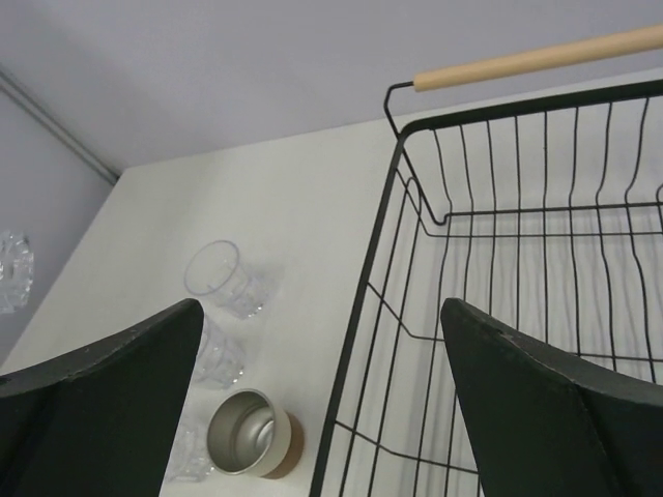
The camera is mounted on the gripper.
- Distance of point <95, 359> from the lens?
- 9.0 centimetres
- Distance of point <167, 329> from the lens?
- 12.0 centimetres
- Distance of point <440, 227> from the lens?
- 52.4 centimetres
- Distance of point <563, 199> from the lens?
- 47.6 centimetres
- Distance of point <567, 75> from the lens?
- 56.7 centimetres
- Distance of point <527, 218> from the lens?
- 48.0 centimetres
